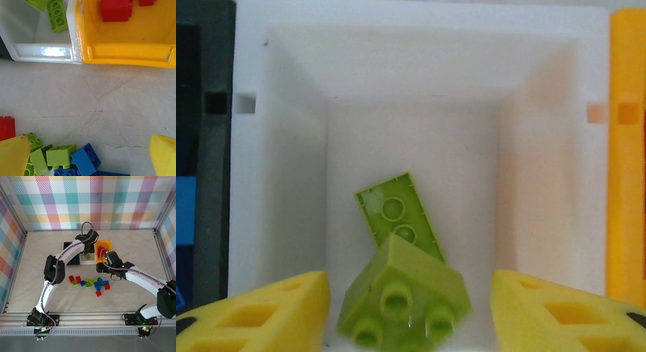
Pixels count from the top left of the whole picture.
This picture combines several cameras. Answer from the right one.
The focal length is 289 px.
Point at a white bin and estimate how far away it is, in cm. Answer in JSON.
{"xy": [287, 74], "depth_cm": 10.7}
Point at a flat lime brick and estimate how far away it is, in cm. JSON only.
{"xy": [398, 215], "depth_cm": 15.5}
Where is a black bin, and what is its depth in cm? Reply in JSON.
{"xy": [208, 169], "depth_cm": 9.0}
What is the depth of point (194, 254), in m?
0.091
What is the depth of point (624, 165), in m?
0.091
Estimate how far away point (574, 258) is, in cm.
9.6
